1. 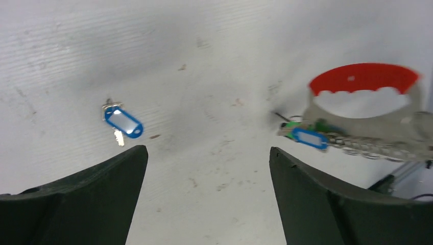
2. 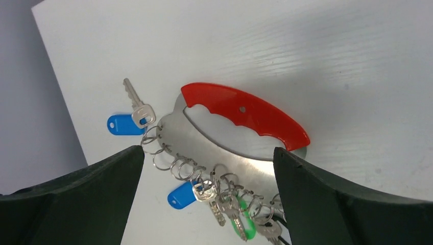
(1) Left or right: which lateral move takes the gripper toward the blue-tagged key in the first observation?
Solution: Right
